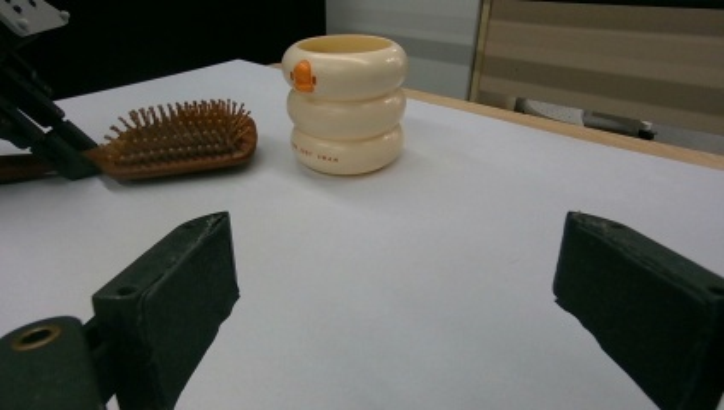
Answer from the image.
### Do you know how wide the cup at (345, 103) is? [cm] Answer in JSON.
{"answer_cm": 9.8}

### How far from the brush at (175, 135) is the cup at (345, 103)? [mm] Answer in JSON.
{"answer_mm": 158}

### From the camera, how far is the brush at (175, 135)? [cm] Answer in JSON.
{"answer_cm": 32.4}

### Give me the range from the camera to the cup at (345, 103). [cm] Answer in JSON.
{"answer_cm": 28.4}

